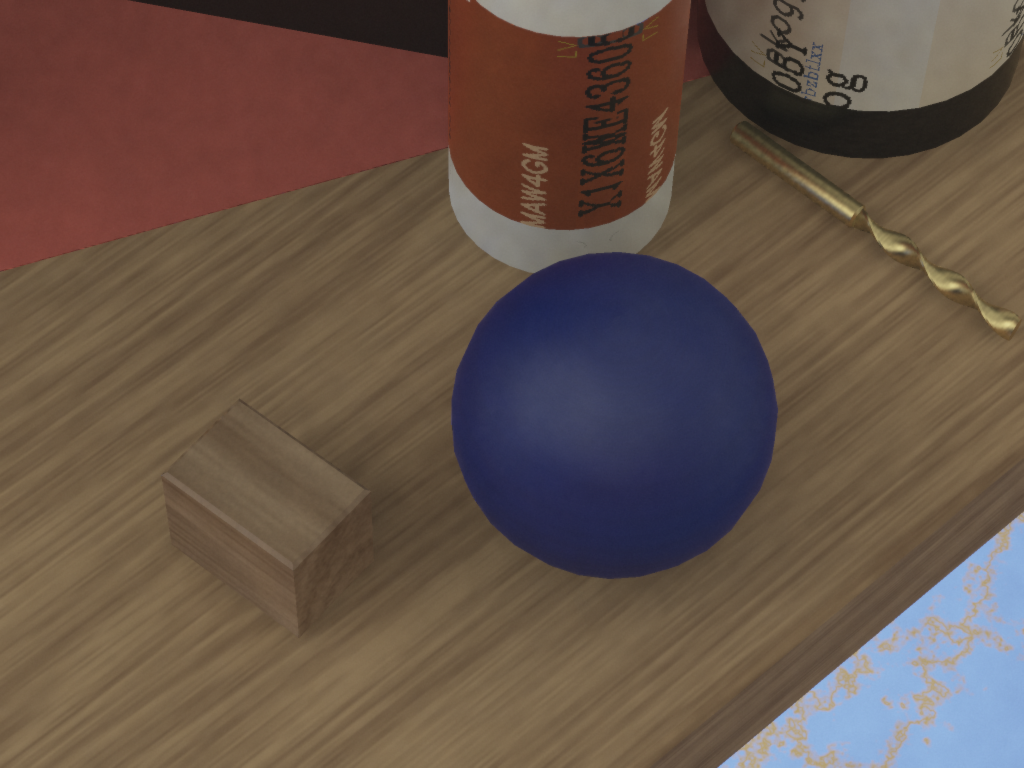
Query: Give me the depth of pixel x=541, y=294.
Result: 52.5 cm
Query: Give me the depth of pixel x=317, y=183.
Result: 60.2 cm
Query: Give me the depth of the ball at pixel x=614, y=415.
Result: 51.1 cm
